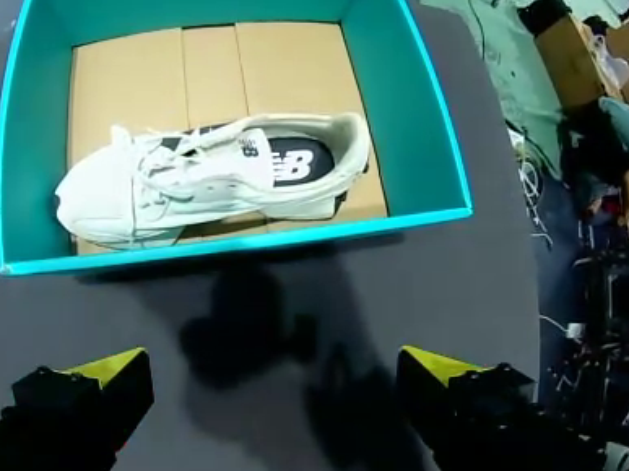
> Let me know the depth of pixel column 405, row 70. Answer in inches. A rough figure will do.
12in.
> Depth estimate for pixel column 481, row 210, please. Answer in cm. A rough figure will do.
45cm.
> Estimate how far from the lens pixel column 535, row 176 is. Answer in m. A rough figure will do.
1.54m.
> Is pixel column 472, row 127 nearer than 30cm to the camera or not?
No.
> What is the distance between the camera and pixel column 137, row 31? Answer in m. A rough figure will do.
0.32m.
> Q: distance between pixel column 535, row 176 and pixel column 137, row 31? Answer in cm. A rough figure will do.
185cm.
